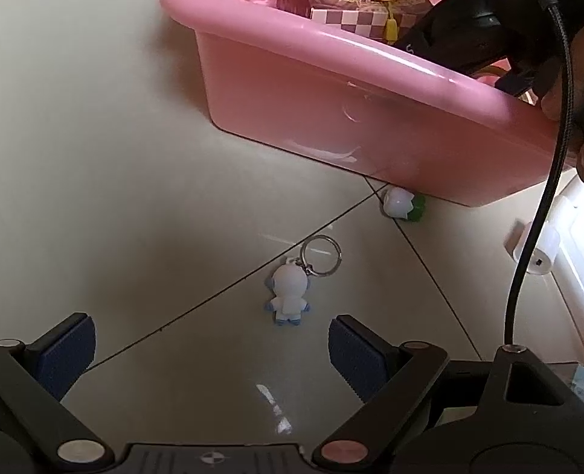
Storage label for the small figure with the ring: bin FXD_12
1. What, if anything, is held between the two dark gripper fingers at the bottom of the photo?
Nothing
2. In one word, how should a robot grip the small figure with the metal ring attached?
Gently
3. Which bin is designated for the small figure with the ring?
Bin FXD_12
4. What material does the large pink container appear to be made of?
Glossy, rigid plastic
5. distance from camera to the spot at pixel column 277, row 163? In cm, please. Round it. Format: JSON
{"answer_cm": 33}
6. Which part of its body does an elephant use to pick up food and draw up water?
An elephant uses its trunk to pick up food and draw up water.
